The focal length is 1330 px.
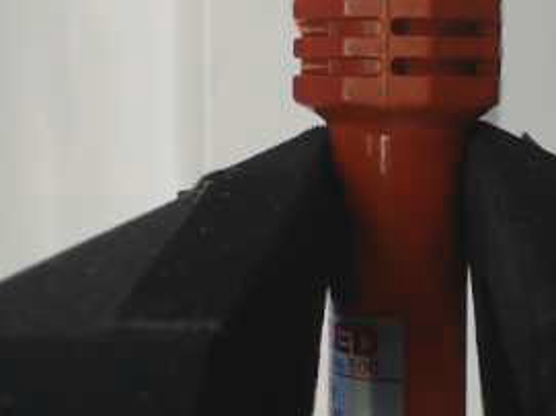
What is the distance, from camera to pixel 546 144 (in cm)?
30.5

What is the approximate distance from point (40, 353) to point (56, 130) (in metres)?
0.21

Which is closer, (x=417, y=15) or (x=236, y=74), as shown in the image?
(x=417, y=15)

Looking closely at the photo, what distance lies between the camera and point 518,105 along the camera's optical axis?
30.3 centimetres

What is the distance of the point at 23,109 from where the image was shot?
0.958 ft

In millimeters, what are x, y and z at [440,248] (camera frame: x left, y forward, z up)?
(-19, 153, -5)

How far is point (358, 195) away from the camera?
15.3 centimetres

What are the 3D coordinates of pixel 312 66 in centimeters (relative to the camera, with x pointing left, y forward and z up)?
(-0.4, 15.5, 1.6)

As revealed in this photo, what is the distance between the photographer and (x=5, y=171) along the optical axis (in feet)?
0.96

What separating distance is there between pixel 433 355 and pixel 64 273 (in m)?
0.07

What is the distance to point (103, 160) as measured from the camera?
0.29 m

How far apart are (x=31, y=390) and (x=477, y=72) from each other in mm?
85

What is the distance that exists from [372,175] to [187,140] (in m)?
0.15

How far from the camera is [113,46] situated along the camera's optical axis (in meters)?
0.29

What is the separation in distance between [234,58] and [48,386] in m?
0.22

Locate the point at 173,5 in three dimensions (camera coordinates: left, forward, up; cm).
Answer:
(2.3, 29.3, 4.5)

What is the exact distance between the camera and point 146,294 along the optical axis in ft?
0.31

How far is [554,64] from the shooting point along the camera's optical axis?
30.4 cm
